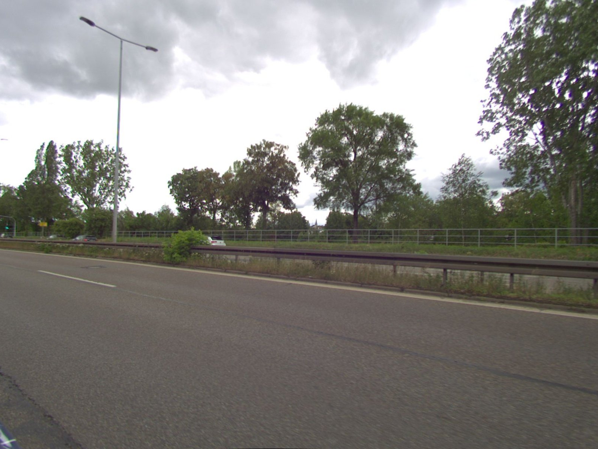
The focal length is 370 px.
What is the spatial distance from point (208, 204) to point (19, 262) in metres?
33.7

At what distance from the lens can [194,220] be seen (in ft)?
191

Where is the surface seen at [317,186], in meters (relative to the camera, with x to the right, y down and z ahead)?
(1.68, -3.44, 35.28)

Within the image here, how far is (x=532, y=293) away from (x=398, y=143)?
29.8 meters

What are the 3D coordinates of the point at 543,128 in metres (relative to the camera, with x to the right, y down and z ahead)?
(16.44, -6.30, 26.32)

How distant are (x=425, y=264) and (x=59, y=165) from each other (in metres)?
74.6

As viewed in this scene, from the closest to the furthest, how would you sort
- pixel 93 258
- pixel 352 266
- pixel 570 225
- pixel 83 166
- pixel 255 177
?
pixel 352 266, pixel 93 258, pixel 570 225, pixel 255 177, pixel 83 166

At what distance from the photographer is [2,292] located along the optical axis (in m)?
8.36

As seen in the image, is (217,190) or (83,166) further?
(83,166)

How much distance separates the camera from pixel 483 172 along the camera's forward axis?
32784 mm

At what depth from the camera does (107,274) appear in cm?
1183

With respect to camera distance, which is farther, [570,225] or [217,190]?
[217,190]

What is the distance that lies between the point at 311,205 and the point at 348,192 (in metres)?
7.72

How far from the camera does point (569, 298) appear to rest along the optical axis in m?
7.05

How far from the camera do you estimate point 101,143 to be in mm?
68716

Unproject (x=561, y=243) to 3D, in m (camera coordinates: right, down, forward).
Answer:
(16.65, 1.14, 24.98)

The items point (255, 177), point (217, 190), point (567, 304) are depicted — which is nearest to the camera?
point (567, 304)

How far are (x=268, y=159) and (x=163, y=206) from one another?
34.9 metres

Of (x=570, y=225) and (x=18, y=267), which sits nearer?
(x=18, y=267)

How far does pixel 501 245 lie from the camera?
27.7m

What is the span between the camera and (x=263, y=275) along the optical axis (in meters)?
11.1

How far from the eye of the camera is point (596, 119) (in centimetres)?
2481

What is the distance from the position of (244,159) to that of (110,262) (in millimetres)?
27825
